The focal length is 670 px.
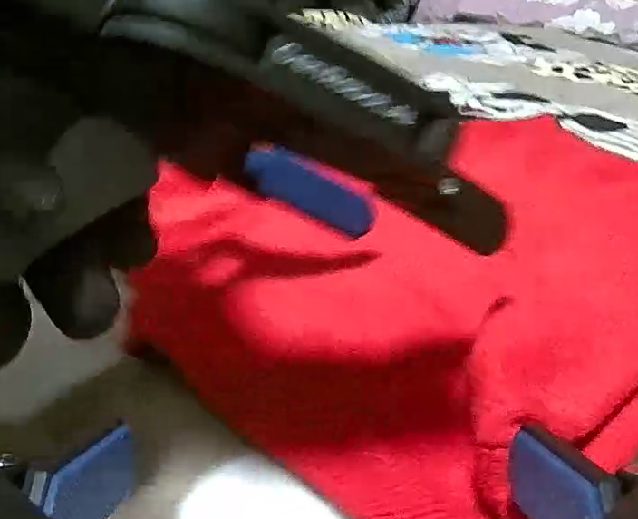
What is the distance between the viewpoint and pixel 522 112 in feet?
1.889

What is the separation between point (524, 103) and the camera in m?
0.610

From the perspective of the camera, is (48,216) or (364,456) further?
(364,456)

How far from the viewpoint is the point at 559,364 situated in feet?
0.665

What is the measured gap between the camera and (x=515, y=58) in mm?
913

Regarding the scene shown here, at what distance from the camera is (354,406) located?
0.198 m

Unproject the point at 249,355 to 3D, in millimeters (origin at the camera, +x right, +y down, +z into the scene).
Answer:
(-23, 31, 219)

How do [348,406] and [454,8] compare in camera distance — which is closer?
[348,406]

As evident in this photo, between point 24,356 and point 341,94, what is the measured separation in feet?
0.521

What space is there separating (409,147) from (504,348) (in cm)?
8.6

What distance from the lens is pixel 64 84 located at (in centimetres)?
15.5

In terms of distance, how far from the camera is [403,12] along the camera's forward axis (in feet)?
5.878

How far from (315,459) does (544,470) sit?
0.281 ft

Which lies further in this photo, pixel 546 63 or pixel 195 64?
pixel 546 63

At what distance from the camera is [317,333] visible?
227mm

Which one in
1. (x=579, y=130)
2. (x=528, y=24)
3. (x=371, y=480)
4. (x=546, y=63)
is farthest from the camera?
(x=528, y=24)

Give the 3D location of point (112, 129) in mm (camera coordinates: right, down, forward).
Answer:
(-53, -33, 166)

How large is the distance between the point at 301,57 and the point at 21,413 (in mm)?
147

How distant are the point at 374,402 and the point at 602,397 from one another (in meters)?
0.070

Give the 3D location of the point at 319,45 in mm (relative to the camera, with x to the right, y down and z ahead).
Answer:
(0, -47, 144)

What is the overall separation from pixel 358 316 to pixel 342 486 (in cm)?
7.4

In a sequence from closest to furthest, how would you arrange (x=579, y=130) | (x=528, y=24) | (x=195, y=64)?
(x=195, y=64)
(x=579, y=130)
(x=528, y=24)

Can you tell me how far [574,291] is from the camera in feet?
0.793
